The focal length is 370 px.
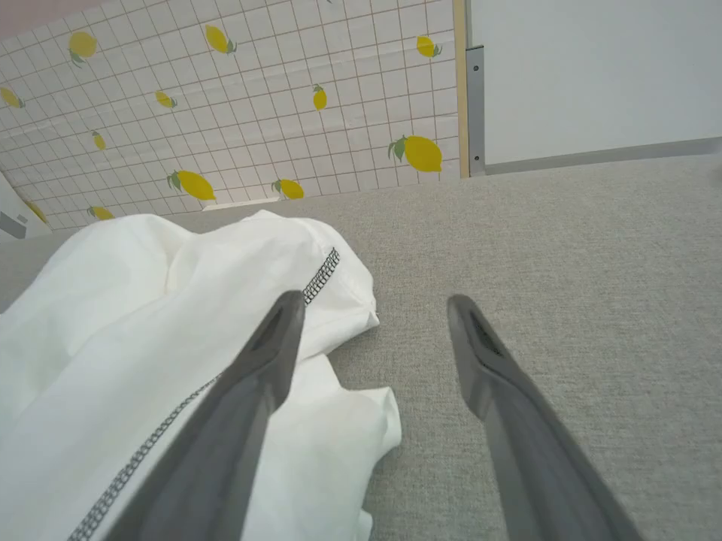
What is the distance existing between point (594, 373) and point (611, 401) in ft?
0.05

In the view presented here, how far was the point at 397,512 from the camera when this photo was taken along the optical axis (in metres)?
0.13

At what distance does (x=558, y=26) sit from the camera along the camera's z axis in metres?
0.79

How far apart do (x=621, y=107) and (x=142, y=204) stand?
1.26 metres

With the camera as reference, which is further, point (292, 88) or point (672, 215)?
point (292, 88)

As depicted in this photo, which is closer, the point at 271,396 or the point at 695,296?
the point at 271,396

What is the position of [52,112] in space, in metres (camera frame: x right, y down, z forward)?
(-0.763, -0.392, 0.885)

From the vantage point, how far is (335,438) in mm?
131

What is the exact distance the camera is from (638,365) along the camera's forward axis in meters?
0.16

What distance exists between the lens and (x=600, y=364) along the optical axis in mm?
163

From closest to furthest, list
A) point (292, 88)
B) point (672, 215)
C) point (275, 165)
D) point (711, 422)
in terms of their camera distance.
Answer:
point (711, 422) < point (672, 215) < point (292, 88) < point (275, 165)

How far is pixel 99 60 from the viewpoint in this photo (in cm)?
79.3

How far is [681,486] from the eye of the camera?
0.398 ft

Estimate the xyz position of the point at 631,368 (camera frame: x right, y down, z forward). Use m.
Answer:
(0.118, 0.043, 0.159)

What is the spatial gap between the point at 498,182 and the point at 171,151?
855 millimetres

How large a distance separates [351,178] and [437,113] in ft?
0.80

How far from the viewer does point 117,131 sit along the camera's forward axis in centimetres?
89.6

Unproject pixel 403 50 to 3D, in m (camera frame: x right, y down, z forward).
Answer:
(0.083, -0.425, 0.707)

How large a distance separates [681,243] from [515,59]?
796 millimetres

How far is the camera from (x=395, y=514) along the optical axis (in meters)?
0.13

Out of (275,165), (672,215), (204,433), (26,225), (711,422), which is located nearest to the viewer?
(204,433)

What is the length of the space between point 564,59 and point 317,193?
65.1 cm

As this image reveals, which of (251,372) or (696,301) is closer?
(251,372)
